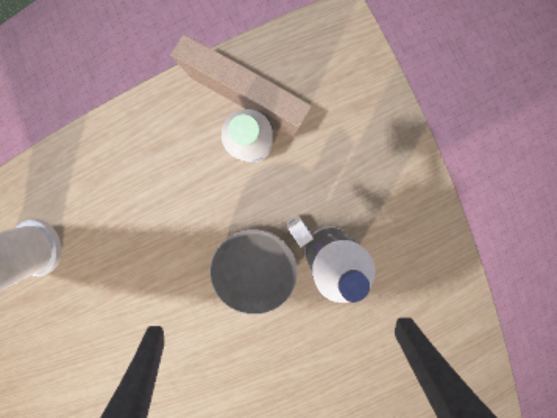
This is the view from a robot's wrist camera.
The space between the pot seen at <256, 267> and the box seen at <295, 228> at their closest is 1.3 cm.
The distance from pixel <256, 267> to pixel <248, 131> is 24.1 cm.
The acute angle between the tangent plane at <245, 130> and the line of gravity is 90 deg.
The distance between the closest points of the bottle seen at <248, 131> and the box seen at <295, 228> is 9.1 cm.
